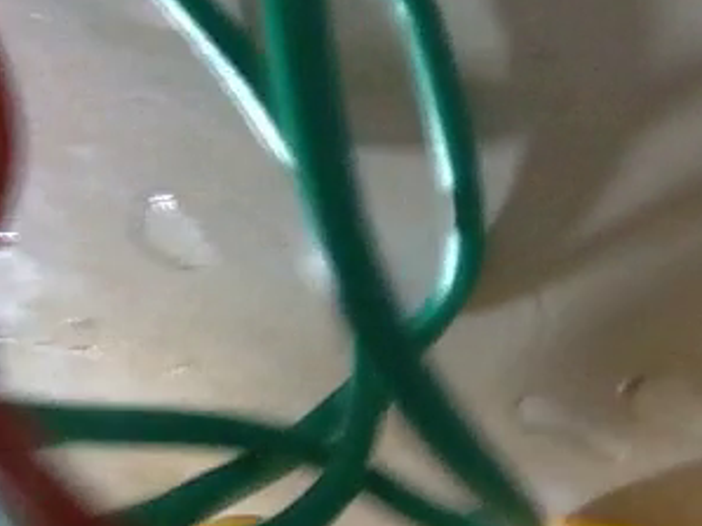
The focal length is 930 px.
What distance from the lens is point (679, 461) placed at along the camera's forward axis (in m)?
0.081

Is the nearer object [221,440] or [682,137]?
[682,137]

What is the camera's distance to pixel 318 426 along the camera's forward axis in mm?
89

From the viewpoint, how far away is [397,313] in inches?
3.14

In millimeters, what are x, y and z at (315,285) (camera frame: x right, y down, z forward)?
(-3, 2, 84)

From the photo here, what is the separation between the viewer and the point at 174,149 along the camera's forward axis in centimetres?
8.1

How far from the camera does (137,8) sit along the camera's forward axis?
7.4 cm

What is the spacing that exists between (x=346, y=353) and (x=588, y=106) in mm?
34

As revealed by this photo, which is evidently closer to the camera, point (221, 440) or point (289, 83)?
point (289, 83)

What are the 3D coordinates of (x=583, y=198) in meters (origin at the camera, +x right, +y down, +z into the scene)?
(0.018, -0.005, 0.070)

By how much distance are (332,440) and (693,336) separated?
34mm

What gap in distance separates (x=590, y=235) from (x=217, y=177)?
0.105 feet

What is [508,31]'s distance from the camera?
65mm

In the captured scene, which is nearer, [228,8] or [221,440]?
[228,8]

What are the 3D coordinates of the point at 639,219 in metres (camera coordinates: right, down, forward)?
(0.022, -0.003, 0.070)

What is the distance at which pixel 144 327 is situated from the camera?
94 mm

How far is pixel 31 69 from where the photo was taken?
81mm

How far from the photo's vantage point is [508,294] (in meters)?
0.078

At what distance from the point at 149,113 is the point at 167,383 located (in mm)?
31
